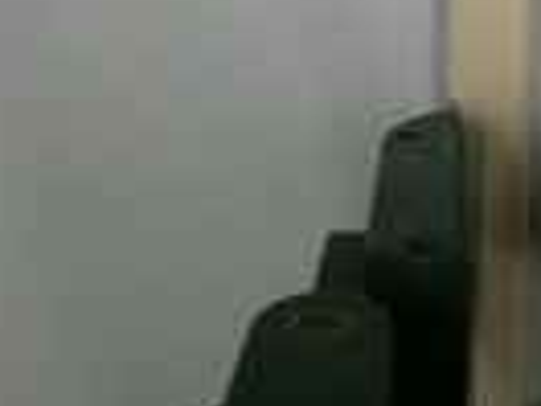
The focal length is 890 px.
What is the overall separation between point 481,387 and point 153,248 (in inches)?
1.98

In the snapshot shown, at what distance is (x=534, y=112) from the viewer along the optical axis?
110 millimetres

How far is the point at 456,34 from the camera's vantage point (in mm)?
111

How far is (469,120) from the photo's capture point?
0.107m

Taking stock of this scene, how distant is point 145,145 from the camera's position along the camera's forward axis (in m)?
0.127

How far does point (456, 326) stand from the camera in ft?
0.243

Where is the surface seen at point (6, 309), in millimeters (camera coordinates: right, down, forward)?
(-37, 15, 138)

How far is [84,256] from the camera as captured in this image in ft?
0.436

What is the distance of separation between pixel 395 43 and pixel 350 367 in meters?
0.060

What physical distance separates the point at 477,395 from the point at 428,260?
4.0cm

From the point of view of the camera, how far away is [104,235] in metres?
0.131

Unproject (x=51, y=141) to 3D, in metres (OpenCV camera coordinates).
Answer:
(-0.029, -0.009, 0.130)

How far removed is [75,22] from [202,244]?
35 mm

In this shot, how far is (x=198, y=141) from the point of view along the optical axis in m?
0.125

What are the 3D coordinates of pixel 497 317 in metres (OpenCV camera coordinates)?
(0.026, 0.013, 0.100)

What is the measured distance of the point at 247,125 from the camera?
123mm
